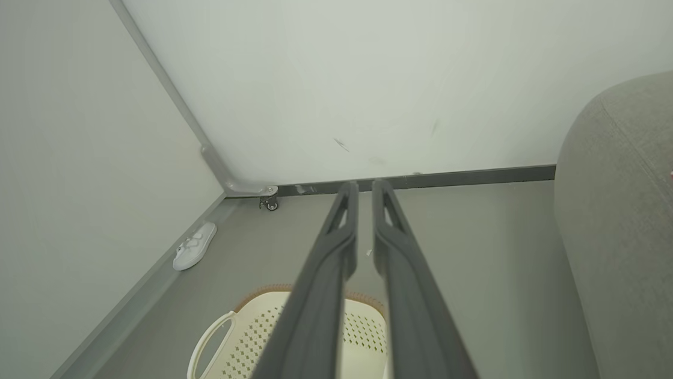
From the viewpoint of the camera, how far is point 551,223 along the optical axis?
1.992 feet

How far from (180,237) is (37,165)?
371 mm

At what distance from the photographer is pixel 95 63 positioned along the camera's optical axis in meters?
0.694

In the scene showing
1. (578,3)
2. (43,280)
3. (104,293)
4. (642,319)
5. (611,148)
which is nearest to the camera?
(642,319)

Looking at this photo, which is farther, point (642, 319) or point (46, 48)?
point (46, 48)

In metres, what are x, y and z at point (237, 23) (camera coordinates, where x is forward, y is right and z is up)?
(0.684, -0.231, 0.389)

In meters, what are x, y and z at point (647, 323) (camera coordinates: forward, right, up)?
(0.220, 0.251, -0.109)

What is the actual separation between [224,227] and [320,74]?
60.7cm

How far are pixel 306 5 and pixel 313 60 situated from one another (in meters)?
0.115

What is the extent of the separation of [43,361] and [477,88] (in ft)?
3.492

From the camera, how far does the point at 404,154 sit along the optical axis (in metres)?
0.781

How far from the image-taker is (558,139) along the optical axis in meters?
0.627

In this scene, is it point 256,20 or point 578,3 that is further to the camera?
point 256,20

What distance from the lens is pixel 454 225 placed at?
0.694m

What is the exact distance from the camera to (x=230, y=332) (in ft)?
1.645

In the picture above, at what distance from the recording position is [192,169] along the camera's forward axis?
3.029 feet

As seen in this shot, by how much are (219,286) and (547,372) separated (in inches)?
28.54

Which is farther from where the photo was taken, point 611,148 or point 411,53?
point 411,53

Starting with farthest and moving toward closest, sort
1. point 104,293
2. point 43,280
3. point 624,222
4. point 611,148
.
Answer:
point 104,293, point 43,280, point 611,148, point 624,222

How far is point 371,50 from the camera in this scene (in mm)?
628

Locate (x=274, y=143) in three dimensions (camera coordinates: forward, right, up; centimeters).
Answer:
(89.4, -18.6, 13.9)

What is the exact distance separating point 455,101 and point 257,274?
0.645 metres

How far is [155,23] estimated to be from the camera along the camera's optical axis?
747mm
